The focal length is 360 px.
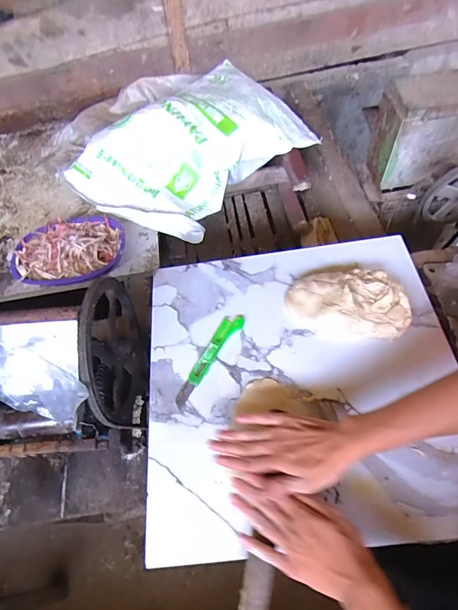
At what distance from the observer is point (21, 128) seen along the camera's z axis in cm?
142.1

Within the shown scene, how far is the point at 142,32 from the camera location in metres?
1.27

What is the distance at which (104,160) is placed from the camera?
1020mm

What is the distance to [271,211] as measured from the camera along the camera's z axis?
4.356 feet

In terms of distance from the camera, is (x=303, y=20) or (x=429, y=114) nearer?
(x=429, y=114)

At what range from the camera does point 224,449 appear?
1.633ft

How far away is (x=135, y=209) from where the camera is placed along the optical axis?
1.01 metres

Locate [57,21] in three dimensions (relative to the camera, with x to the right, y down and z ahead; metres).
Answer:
(-0.559, -0.924, 1.188)

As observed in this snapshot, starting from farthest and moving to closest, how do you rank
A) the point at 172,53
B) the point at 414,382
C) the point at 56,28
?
the point at 172,53, the point at 56,28, the point at 414,382

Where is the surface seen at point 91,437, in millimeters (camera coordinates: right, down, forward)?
(-218, 211, 576)

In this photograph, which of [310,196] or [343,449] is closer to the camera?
[343,449]

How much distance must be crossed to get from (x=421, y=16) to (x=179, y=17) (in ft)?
2.99

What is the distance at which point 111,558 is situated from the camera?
3.902 ft

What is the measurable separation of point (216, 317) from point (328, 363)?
21.5cm

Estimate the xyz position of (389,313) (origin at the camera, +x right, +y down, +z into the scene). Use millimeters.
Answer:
(262, 14, 596)

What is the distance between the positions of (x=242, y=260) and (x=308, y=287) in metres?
0.16

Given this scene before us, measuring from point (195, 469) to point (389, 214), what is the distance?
0.87 meters

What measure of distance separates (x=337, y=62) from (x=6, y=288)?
5.004 ft

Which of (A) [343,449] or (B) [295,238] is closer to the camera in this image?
(A) [343,449]

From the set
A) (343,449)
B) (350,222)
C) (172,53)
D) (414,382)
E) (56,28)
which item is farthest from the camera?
(172,53)

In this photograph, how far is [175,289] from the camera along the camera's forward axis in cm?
71.6

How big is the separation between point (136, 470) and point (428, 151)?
1.04 m

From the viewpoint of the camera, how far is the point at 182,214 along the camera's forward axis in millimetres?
1003
